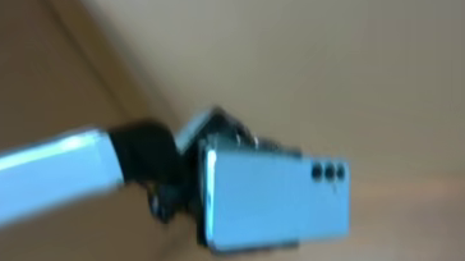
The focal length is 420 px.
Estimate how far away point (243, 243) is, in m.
0.305
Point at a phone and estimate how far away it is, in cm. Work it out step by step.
Pixel: (276, 193)
Endpoints: (275, 151), (275, 246)
Span in the image = 246 - 151 = 95 px
True span: about 7.4 cm
Depth = focal length * true span / span in the image = 420 * 7.4 / 95 = 32.7 cm
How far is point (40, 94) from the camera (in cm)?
93.5
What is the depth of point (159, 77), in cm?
104.5
